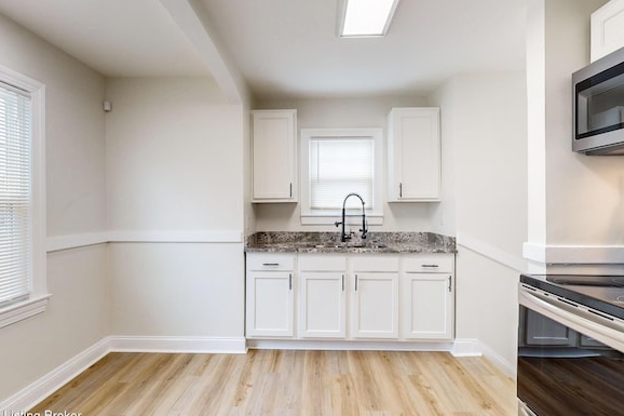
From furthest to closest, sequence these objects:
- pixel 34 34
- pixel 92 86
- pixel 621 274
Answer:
pixel 92 86
pixel 34 34
pixel 621 274

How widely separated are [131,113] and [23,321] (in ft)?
5.90

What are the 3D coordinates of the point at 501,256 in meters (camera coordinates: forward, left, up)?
(2.63, -1.53, -0.39)

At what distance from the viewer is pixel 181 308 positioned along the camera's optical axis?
2.86 meters

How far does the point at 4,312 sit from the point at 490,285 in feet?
11.3

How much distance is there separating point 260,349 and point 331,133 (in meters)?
2.27

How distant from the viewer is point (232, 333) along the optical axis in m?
2.86

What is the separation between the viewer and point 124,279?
286 cm

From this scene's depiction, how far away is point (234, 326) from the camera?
9.38 feet

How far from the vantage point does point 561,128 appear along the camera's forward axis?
5.67 ft

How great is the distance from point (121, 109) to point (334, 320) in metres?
2.69

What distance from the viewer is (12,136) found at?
1.98 metres

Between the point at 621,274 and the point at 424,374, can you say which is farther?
the point at 424,374

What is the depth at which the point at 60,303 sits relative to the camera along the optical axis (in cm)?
233

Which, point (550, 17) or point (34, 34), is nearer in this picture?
point (550, 17)

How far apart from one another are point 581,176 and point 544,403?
1.14m

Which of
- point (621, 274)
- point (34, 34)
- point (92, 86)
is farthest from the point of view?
point (92, 86)

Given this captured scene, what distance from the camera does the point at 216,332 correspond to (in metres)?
2.86

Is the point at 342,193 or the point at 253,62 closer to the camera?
the point at 253,62

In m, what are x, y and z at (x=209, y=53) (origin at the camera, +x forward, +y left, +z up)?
(2.08, 0.67, 1.01)

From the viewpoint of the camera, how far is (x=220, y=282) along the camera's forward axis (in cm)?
286

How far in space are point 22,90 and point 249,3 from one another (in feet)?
5.19

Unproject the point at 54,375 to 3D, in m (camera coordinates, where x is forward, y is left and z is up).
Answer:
(2.23, 1.82, -1.18)
